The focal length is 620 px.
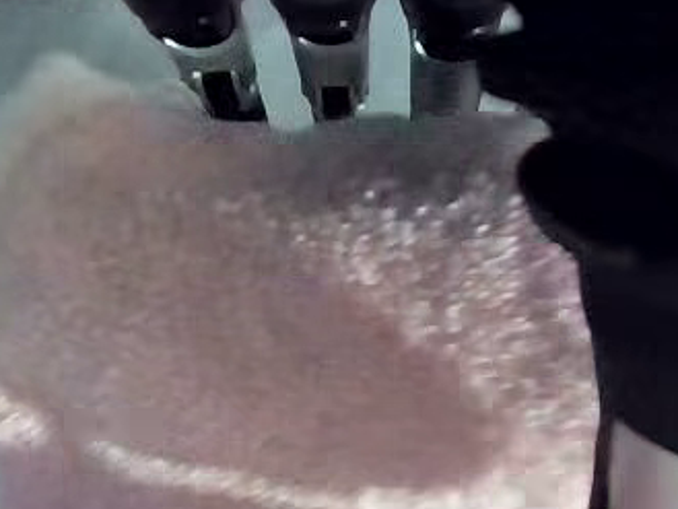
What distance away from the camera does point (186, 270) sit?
14.4 centimetres

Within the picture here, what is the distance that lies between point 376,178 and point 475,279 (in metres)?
0.029

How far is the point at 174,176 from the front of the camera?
0.143m

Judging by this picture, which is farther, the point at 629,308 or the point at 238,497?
the point at 238,497

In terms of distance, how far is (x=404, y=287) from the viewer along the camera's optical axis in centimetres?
12.8

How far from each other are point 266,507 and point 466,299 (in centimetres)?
7.6

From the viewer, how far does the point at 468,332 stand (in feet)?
0.415

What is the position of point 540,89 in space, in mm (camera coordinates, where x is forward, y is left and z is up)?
(63, -21, 17)

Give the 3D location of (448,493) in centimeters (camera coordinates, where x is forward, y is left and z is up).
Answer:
(13.4, -2.4, -5.2)

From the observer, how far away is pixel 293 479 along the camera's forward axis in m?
0.141

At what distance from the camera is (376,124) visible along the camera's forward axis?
13.3 cm

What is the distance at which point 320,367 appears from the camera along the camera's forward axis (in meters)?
0.136

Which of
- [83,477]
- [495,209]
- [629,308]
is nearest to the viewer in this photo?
[629,308]

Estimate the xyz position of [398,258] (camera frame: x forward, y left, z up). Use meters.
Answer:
(0.126, -0.012, -0.001)

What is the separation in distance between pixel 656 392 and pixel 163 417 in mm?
114

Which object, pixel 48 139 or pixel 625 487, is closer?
pixel 625 487

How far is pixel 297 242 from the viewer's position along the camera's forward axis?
0.441 ft

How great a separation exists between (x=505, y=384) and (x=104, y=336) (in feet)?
0.302

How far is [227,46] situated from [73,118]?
1.93 inches

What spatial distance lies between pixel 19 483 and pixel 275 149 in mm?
122

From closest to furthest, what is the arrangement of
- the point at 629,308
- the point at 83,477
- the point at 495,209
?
the point at 629,308 < the point at 495,209 < the point at 83,477

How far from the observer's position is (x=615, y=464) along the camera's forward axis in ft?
0.236

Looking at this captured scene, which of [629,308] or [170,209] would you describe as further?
[170,209]
